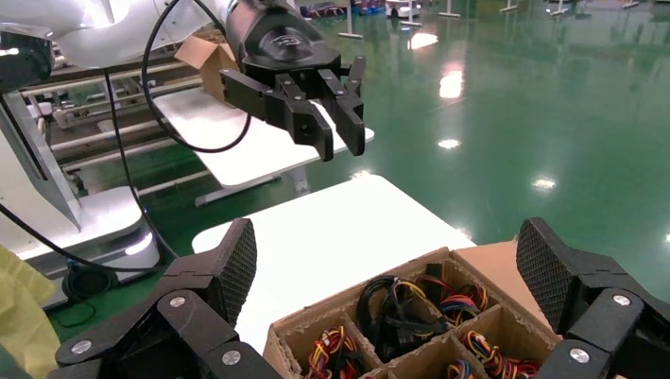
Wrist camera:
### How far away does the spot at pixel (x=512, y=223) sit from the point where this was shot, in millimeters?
1998

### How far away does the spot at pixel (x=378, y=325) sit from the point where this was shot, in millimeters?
461

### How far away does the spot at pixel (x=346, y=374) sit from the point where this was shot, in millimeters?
423

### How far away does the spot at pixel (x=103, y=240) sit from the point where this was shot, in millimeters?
1819

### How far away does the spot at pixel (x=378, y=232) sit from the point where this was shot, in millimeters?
1027

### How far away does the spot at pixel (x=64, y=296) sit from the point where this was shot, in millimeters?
1821

